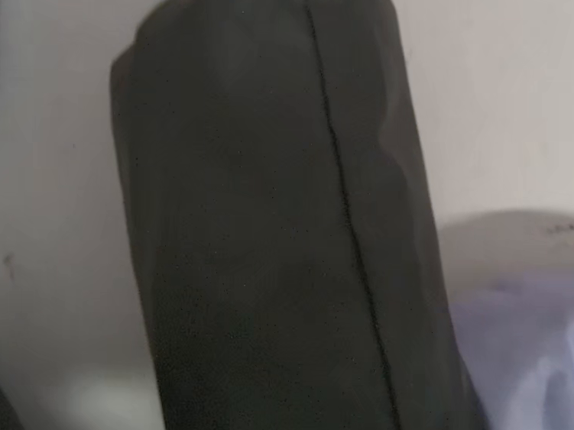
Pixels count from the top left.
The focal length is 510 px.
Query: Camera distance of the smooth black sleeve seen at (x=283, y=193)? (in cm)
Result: approx. 9.8 cm
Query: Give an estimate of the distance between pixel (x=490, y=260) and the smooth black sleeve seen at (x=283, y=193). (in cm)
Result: approx. 8.3 cm
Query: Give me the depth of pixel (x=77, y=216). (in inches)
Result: approx. 5.2 in
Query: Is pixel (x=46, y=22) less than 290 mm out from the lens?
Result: yes
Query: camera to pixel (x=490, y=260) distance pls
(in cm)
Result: approx. 15.1 cm
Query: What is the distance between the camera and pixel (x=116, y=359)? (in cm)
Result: approx. 13.6 cm
